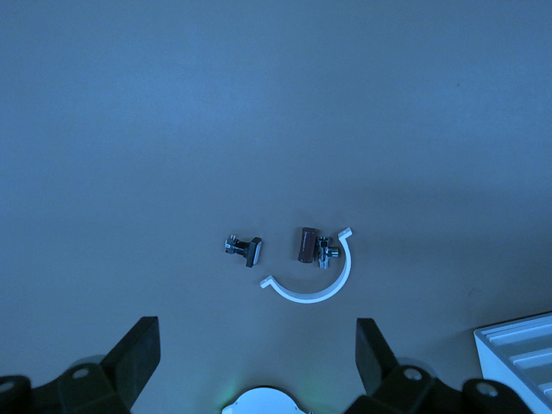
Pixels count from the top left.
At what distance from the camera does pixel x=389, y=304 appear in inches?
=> 25.6
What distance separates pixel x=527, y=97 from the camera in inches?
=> 22.0
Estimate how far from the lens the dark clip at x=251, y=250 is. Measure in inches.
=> 24.0
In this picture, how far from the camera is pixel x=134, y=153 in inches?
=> 24.0
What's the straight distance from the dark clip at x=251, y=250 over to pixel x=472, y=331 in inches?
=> 18.3
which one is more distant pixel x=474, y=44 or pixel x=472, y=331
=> pixel x=472, y=331
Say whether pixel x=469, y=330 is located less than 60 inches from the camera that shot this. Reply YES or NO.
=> YES
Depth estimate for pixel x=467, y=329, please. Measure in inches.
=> 25.8
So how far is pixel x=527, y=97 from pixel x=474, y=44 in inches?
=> 5.0
